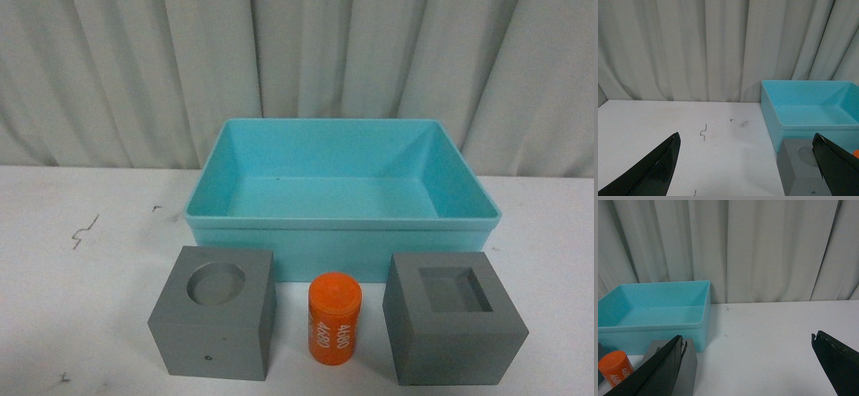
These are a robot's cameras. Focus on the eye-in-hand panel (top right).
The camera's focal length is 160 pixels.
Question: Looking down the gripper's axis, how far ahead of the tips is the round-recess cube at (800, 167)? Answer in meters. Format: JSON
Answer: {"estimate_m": 0.114}

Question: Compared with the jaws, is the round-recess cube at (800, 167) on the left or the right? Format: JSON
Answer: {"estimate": "right"}

